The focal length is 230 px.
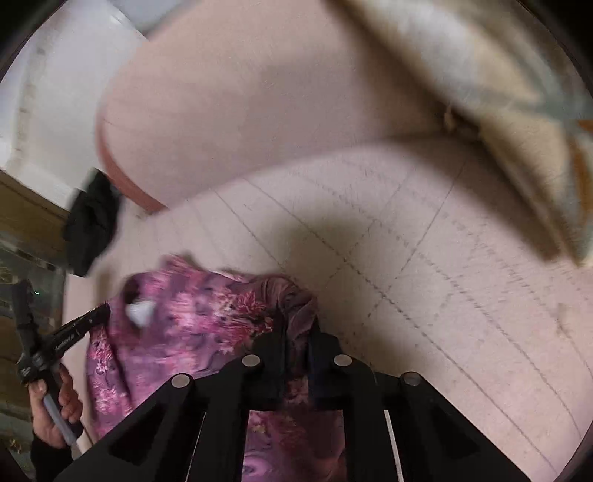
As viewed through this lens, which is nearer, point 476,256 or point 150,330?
point 476,256

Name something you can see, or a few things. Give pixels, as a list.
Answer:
- beige floral cloth (519, 111)
- wooden cabinet (29, 230)

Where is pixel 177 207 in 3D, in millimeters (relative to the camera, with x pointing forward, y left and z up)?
(285, 162, 66)

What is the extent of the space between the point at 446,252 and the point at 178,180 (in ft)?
0.951

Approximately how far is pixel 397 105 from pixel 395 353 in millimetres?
181

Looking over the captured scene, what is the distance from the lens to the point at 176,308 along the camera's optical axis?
0.526ft

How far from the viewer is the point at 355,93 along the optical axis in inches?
5.50

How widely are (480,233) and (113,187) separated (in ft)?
1.704

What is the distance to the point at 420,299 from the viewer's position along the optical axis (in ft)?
0.393

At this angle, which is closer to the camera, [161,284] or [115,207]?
[161,284]

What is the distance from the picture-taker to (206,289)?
158 millimetres

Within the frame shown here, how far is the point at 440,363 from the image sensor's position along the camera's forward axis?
0.329 feet

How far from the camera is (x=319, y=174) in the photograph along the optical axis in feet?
0.642

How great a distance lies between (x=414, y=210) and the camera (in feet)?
0.465

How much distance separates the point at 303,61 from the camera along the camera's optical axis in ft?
0.407

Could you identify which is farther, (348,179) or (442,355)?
(348,179)

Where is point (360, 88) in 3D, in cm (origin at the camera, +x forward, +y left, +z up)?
(13.4, -5.3, 12.9)

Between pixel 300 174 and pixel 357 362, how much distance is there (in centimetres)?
17.8
